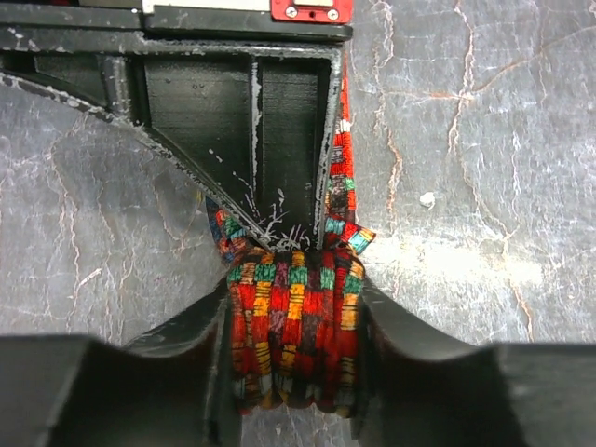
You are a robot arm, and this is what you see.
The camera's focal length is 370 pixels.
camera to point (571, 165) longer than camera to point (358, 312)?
Yes.
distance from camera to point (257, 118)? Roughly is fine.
11cm.
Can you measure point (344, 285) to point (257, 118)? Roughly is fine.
6cm.
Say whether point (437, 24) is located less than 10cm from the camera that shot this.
No.
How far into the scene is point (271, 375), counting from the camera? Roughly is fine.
10cm.
